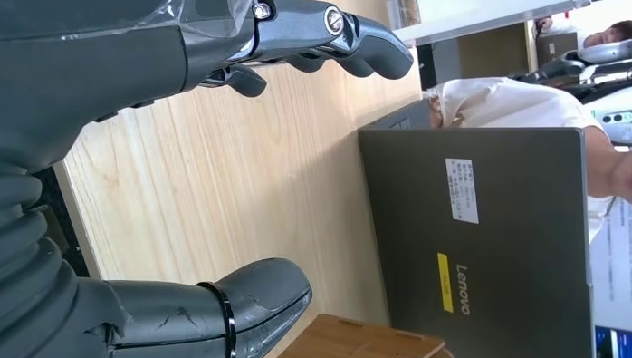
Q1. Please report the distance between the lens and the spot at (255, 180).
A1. 345mm

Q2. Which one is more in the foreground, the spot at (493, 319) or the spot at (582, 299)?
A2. The spot at (582, 299)

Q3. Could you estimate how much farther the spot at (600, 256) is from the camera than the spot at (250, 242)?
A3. 4418mm

